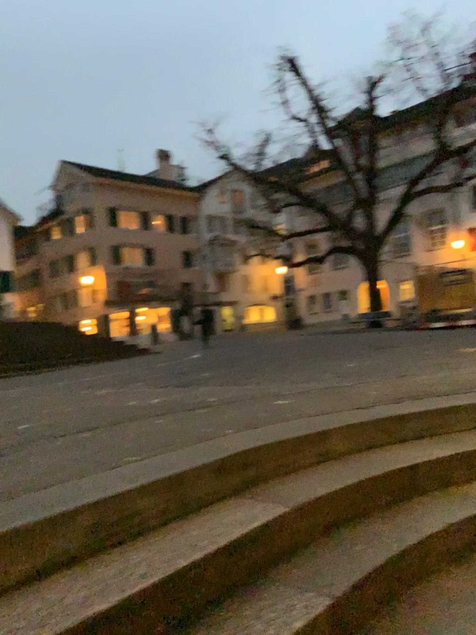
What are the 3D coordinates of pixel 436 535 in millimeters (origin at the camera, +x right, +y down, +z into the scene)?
(765, 864, 2033)

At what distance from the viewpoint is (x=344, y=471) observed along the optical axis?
8.00ft

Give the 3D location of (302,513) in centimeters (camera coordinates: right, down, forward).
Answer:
(25, 78, 205)

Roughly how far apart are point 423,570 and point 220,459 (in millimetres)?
852

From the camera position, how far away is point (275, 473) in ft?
7.86

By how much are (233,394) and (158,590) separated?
3105mm

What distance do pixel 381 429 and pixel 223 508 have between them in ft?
3.91

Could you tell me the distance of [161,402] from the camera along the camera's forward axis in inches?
177

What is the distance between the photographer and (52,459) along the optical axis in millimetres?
2402

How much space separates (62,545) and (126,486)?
0.96 ft

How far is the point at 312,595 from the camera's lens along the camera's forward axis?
5.44 ft

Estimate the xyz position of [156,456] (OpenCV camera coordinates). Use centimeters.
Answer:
(-34, 61, 222)

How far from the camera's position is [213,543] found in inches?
65.9

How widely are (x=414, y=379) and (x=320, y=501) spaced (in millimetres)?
2535

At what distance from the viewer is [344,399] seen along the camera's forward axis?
3674 mm

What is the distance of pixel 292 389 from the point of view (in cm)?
458

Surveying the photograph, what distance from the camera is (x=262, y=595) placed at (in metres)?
1.66
